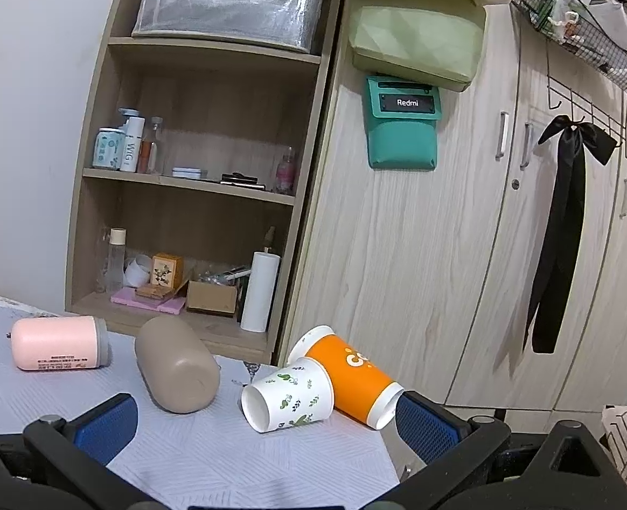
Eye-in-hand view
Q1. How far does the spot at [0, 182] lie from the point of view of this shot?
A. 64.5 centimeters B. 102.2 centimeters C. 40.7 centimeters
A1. B.

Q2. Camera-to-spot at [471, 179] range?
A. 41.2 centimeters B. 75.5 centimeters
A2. B.

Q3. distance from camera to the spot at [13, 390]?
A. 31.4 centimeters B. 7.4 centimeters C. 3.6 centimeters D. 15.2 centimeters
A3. A.

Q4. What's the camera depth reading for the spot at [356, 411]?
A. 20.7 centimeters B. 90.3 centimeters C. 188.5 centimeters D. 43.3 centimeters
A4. D.

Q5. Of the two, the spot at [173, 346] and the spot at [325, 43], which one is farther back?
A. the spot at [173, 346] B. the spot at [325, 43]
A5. B.

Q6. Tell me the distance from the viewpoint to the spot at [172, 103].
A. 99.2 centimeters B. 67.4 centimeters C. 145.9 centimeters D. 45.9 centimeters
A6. A.

